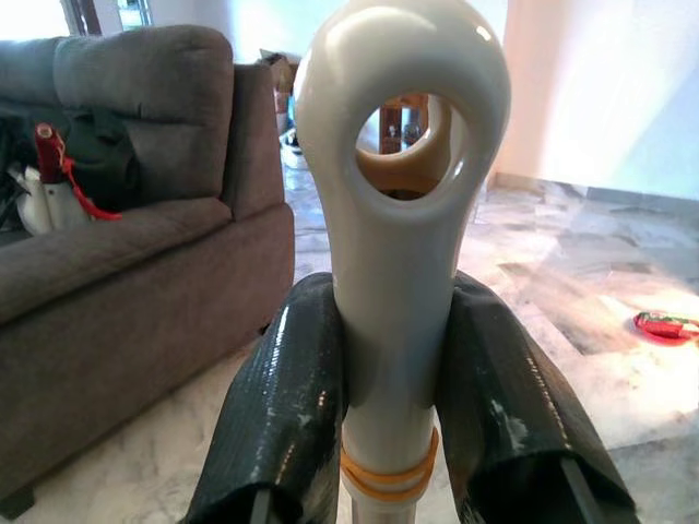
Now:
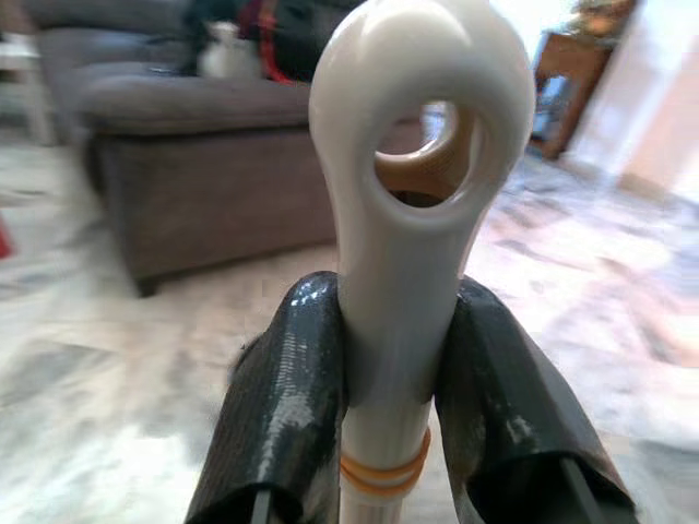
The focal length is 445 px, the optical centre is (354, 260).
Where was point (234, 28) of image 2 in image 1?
[38, 176]
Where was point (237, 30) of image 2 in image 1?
[41, 176]
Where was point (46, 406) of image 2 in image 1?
out of view
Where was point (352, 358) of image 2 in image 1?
on the gripper
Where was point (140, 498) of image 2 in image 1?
out of view
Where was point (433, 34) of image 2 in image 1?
moved
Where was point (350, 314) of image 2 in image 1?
on the gripper
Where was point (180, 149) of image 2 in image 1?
[1, 341]
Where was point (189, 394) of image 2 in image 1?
out of view
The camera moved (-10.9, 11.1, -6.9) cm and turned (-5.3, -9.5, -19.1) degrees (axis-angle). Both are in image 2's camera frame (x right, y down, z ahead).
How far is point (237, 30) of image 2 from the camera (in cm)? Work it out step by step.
Match in image 1: (41, 176)
Lens distortion: small
With the camera's turn undone = (41, 176) rotated by (5.3, 9.5, 19.1) degrees = (179, 61)
Disparity in x = 179 - 237 = -58 px
Pixels from centre = 179 - 354 = -175 px
Depth = (focal length * move right - pixels from centre * move ahead) / disparity = (445 * (-10.9) - (-175) * (-6.9)) / (-58) = (-4850.5 - 1207.5) / (-58) = -6058 / (-58) = 104.4 cm
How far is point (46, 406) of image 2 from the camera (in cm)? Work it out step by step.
Match in image 1: out of view, so can't triangulate
Estimated depth: about 85.4 cm
